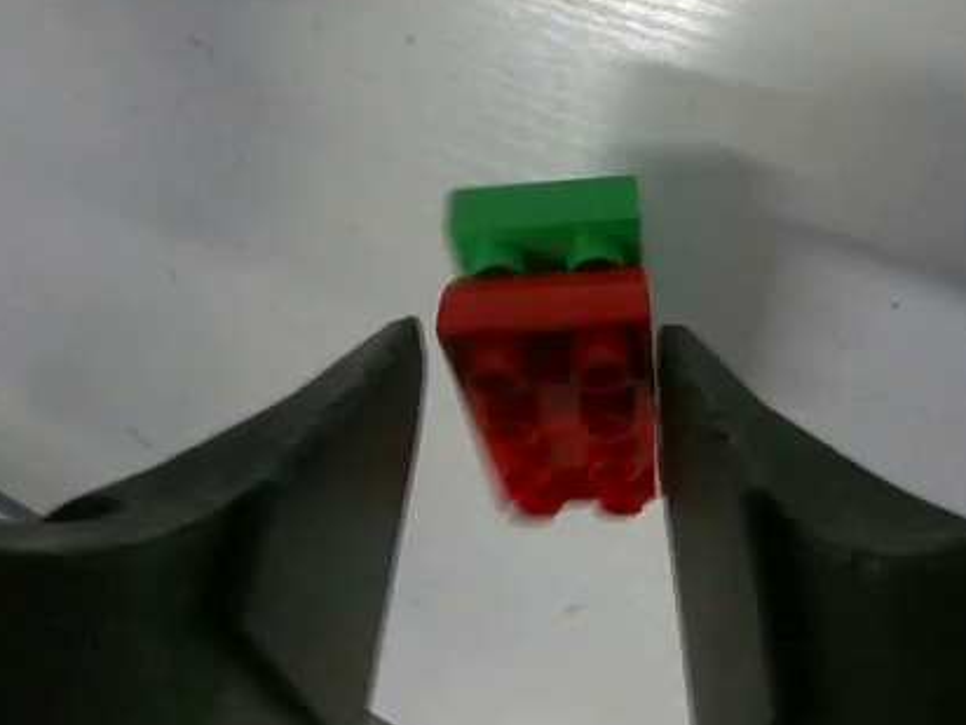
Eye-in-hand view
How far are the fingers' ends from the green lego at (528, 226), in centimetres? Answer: about 2.1 centimetres
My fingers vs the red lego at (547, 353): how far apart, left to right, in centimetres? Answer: 0.2 centimetres to the right
